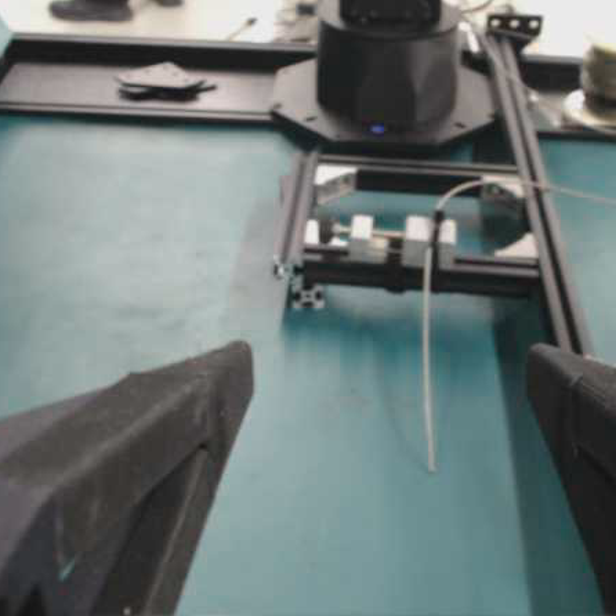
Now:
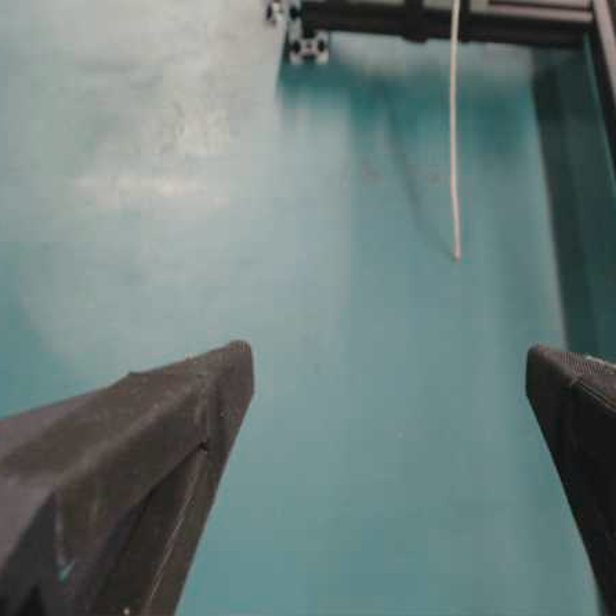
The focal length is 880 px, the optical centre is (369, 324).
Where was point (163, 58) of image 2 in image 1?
[186, 305]
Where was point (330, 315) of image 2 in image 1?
[325, 518]
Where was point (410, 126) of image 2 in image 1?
[391, 361]
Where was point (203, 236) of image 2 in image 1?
hidden
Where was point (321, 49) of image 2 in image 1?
[318, 298]
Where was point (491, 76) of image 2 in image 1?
[458, 320]
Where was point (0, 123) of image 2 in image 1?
[49, 357]
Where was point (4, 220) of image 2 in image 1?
hidden
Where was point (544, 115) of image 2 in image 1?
[503, 352]
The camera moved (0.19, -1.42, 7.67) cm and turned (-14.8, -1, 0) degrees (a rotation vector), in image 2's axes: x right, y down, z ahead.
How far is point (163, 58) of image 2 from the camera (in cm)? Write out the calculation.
In image 1: (186, 305)
Lens distortion: small
Corrected for the turn = (186, 305) rotated by (14.8, 1, 0) degrees = (195, 72)
Disparity in x = 195 - 163 = 32 px
Pixels from centre = 195 - 369 = -174 px
Depth = (focal length * move right - pixels from centre * move ahead) / disparity = (880 * 0.19 - (-174) * 7.67) / 32 = (167.2 - (-1334.58)) / 32 = 1501.78 / 32 = 46.9 cm
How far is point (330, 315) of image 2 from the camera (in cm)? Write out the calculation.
In image 1: (325, 518)
Lens distortion: small
Corrected for the turn = (325, 518) rotated by (14.8, 1, 0) degrees = (341, 288)
Disparity in y = 288 - 315 = -27 px
Pixels from centre = 288 - 324 = -36 px
Depth = (focal length * move down - pixels from centre * move ahead) / disparity = (880 * (-1.42) - (-36) * 7.67) / (-27) = (-1249.6 - (-276.12)) / (-27) = -973.48 / (-27) = 36.1 cm
